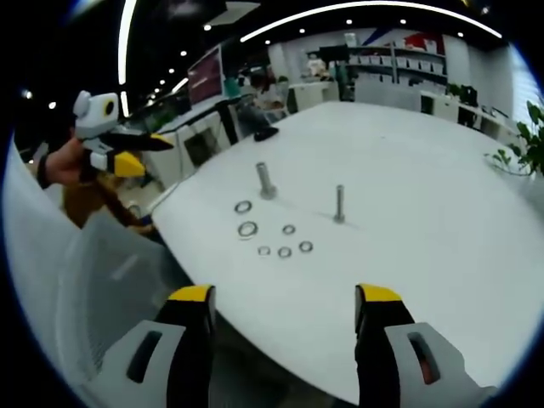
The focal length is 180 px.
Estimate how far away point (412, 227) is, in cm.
21.4
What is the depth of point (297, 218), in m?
0.28
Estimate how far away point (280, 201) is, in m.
0.33
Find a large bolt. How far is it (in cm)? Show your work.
Location: (269, 191)
Opposite edges: (264, 162), (269, 199)
Apparent span = √((269 - 264)² + (199 - 162)²) = 37 px
Actual span ≈ 6.9 cm
Depth = focal length × actual span / apparent span = 180 × 6.9 / 37 = 33.6 cm
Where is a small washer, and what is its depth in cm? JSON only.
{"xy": [284, 252], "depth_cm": 24.0}
